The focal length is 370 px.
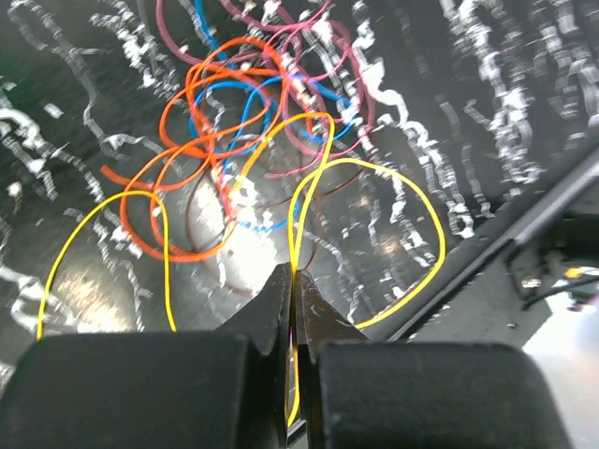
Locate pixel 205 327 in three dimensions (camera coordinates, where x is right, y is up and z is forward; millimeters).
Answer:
(-78, -81, 296)

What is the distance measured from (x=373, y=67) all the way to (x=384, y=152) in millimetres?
79

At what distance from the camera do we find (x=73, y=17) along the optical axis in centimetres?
24.9

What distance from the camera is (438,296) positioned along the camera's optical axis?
38.7 cm

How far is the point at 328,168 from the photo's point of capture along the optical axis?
328 millimetres

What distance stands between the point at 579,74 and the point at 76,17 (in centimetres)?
53.8

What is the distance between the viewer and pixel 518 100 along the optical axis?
0.411 metres

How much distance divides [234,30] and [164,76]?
0.068m

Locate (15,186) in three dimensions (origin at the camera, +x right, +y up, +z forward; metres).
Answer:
(-0.192, 0.028, 0.243)

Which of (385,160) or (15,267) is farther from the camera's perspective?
(385,160)

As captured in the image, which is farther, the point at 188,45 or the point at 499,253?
the point at 499,253

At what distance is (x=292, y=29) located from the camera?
1.008ft

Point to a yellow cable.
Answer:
(426, 201)

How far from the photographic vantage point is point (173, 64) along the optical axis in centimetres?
27.5

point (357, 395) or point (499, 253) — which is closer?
point (357, 395)

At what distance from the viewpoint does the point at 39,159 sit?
247 millimetres

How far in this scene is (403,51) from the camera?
1.146 ft
